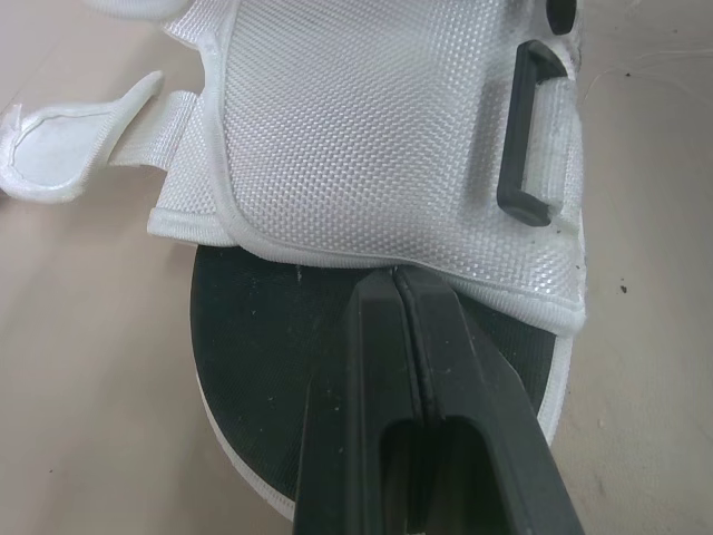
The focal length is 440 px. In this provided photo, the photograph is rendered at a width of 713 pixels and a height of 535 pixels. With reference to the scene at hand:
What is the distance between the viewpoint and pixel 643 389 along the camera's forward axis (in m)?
0.098

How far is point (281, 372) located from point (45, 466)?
0.254 feet

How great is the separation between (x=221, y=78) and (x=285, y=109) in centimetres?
2.5

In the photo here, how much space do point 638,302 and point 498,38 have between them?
2.69 inches

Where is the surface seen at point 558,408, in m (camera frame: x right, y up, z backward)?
(0.042, -0.029, -0.091)

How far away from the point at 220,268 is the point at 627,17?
15.1 cm

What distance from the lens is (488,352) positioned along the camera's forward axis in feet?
0.214

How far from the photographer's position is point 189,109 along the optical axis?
13.3 cm

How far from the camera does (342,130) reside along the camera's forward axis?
96 millimetres

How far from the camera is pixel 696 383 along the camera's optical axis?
96 millimetres

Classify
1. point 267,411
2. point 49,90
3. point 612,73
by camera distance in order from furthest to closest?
point 49,90, point 612,73, point 267,411

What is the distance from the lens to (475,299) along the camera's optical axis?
0.286 feet

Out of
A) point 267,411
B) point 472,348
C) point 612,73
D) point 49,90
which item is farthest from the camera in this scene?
point 49,90

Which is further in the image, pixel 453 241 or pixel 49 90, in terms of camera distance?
pixel 49 90

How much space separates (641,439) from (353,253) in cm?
7.4

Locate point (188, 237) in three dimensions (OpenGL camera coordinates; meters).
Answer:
(-0.043, 0.007, -0.112)

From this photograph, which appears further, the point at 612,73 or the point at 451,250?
the point at 612,73

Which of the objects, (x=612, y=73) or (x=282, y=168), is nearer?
(x=282, y=168)

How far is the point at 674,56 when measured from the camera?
0.442 ft

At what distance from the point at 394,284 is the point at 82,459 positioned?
0.102m

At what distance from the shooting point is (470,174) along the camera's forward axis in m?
0.089

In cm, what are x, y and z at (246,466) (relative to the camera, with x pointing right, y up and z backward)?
(-2.4, -4.2, -9.3)

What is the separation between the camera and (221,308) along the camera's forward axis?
0.105 m
